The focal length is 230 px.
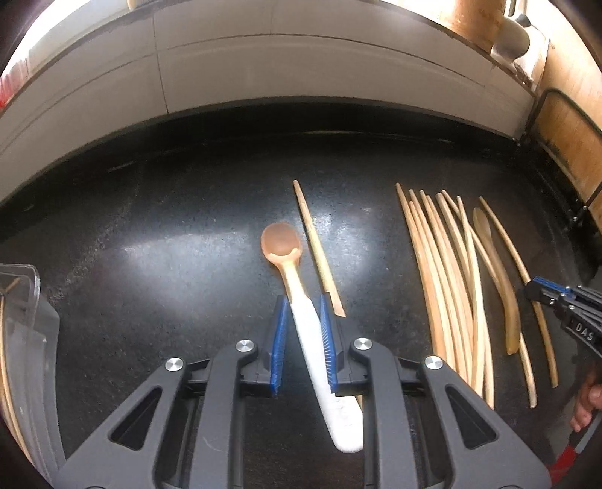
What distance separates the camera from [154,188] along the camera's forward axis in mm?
175

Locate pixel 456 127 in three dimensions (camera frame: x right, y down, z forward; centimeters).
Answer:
(24.3, -18.2, 26.9)

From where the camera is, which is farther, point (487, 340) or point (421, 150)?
point (421, 150)

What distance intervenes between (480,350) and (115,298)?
0.812ft

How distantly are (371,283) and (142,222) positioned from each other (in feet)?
0.587

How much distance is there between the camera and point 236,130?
218mm

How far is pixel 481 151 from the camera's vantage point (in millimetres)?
295

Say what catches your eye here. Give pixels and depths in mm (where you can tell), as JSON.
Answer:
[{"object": "white tiled wall", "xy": [263, 68], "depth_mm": 179}, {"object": "single chopstick", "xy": [318, 248], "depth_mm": 150}, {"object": "clear plastic box", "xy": [30, 301]}, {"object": "counter", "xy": [169, 226], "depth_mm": 154}, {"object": "spoon", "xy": [297, 297], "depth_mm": 124}]

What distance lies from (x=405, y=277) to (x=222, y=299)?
120 millimetres

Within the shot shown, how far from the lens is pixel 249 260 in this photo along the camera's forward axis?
0.145 m

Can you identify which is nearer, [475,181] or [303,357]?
[303,357]

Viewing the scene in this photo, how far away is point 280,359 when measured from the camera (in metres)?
0.078

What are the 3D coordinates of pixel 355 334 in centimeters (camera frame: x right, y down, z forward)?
(2.1, 3.6, 8.4)

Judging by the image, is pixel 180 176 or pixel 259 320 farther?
pixel 180 176

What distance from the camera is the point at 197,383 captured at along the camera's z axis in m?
0.061

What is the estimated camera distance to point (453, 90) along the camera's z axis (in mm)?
223

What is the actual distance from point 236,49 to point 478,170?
0.340m

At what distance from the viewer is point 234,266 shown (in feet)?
0.464
